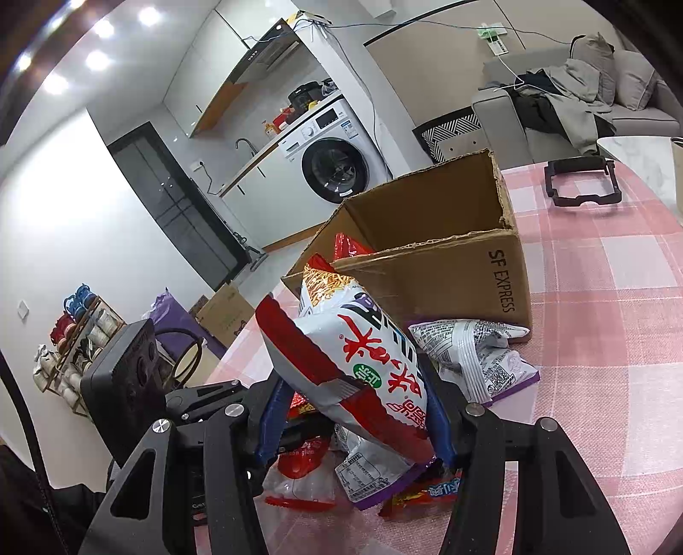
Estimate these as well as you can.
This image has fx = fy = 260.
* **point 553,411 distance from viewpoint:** 13.1 cm
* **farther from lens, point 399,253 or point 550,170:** point 550,170
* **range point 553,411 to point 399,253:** 16.1 cm
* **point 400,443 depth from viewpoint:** 9.1 cm
